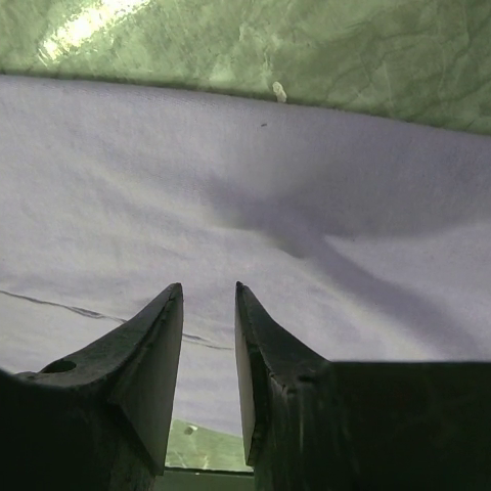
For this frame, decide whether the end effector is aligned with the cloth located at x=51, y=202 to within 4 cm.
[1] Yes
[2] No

2

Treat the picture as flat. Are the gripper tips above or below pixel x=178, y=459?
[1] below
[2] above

2

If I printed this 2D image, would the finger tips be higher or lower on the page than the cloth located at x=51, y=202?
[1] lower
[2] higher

1

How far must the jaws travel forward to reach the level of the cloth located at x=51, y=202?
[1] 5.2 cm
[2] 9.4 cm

1

